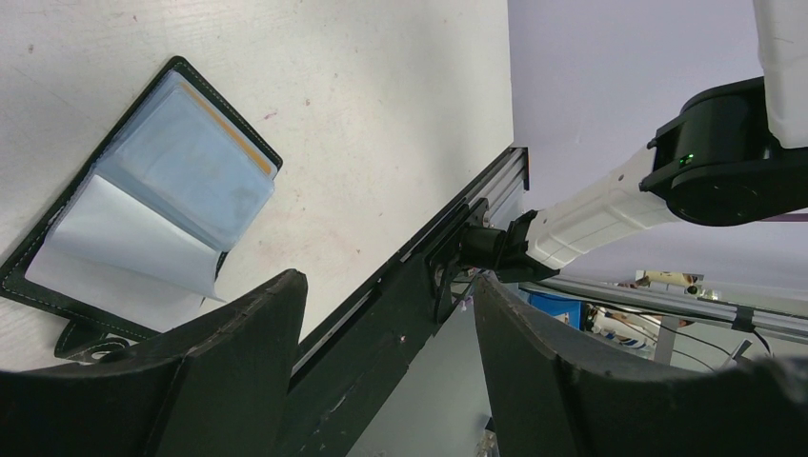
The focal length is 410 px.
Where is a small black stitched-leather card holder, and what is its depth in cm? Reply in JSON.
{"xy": [113, 264], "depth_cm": 23.6}
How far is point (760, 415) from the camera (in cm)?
3.4
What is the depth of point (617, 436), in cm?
5.4
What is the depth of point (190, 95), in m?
0.25
